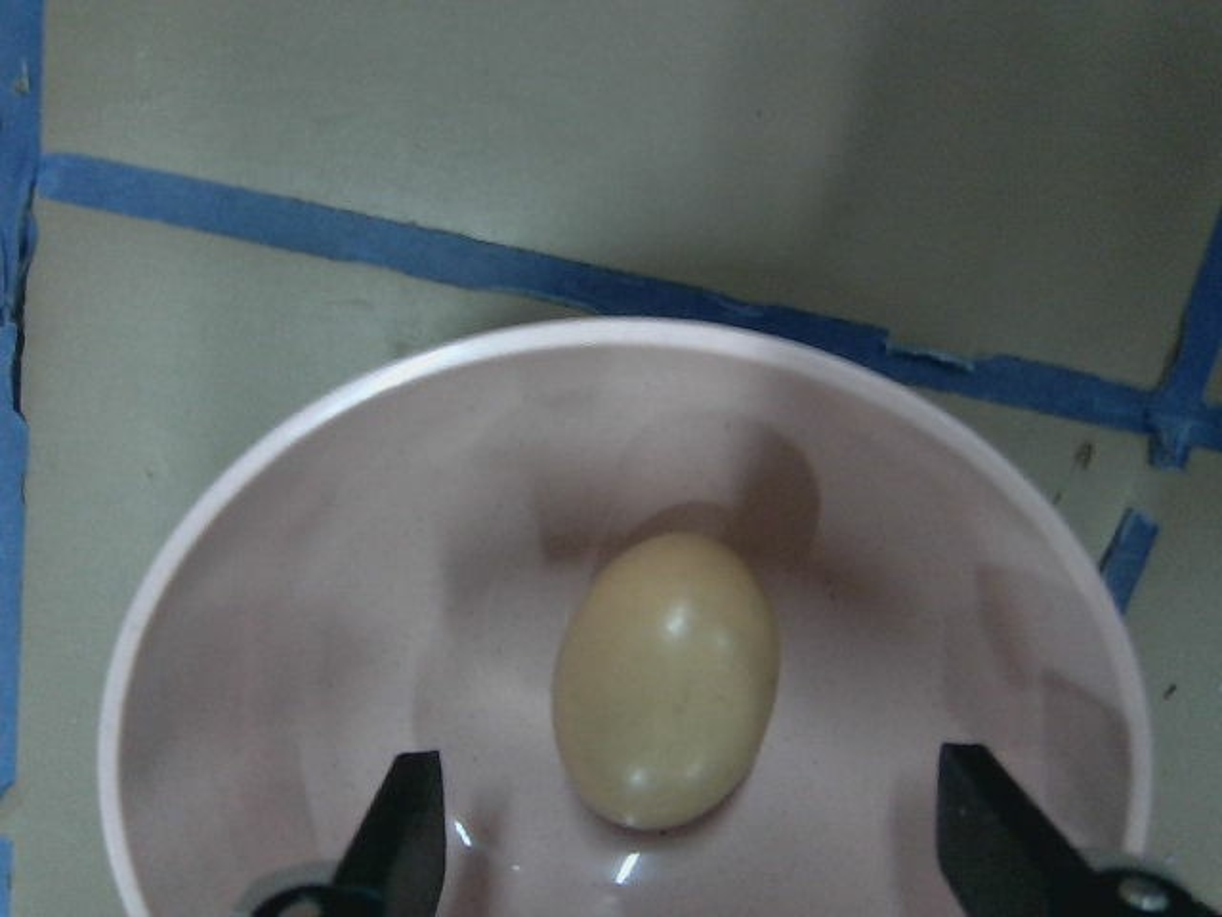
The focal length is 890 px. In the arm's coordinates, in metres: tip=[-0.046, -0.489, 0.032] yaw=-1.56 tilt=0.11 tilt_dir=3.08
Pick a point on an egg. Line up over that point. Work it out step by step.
Egg: pixel (669, 663)
Going straight down, the gripper lands at: (684, 779)
Error right in the image ≈ -0.003 m
Error up in the image ≈ 0.022 m
Image right, in the arm's axes = (cos(yaw), sin(yaw)) = (cos(-1.56), sin(-1.56)) = (0.011, -1.000)
Image up, in the arm's axes = (-sin(yaw), cos(yaw)) = (1.000, 0.011)
Move = error right · image right + error up · image up = -0.003 · (0.011, -1.000) + 0.022 · (1.000, 0.011) = (0.022, 0.003) m
New position = tip + move = (-0.046, -0.489) + (0.022, 0.003) = (-0.024, -0.486) m
Distance to move = √(0.022² + 0.003²) = 0.022 m
Lined up before moving (within 0.02 m)? 0.022 ≥ 0.02, so no
